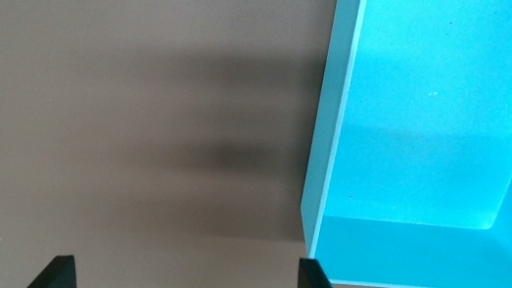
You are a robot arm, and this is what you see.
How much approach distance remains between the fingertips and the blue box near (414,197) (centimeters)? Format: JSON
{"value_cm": 25.1}

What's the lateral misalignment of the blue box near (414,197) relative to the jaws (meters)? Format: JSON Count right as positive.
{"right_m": 0.235}

